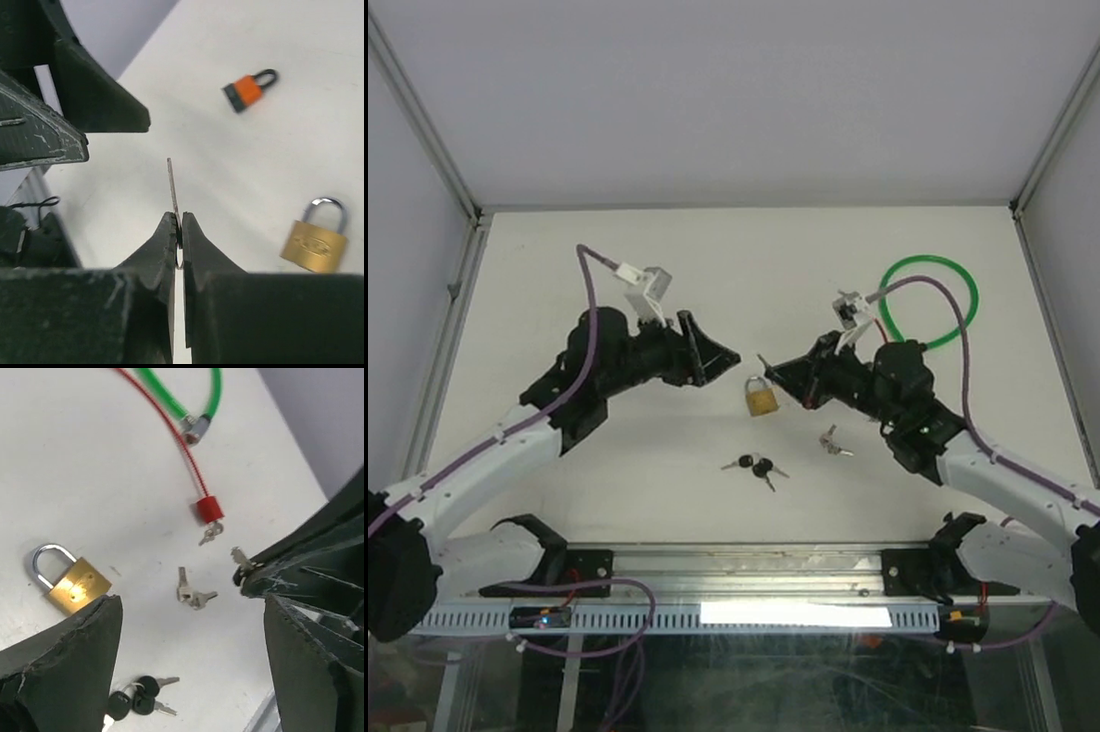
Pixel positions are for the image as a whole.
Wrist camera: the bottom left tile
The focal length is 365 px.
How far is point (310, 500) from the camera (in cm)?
65.8
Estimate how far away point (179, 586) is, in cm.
40.9
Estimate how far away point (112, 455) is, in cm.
40.1
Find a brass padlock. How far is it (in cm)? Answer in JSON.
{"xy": [70, 582], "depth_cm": 31.4}
